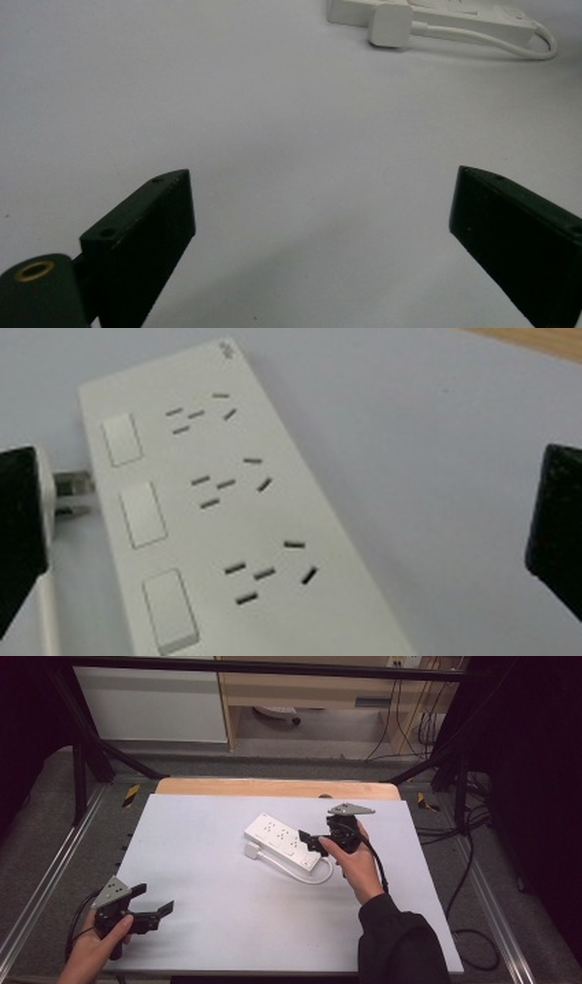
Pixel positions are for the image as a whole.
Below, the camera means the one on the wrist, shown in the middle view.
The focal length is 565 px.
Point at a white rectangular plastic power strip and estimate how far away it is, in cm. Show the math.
Position in the image: (233, 551)
Opposite edges: (132, 645), (340, 525)
Size in pixels = sqrt((340 - 132)^2 + (645 - 525)^2) = 240 px
Real size ≈ 8.5 cm
Depth = focal length * real size / size in pixels = 565 * 8.5 / 240 = 20.0 cm
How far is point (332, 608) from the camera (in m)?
0.188
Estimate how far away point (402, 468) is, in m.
0.253
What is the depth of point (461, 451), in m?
0.256
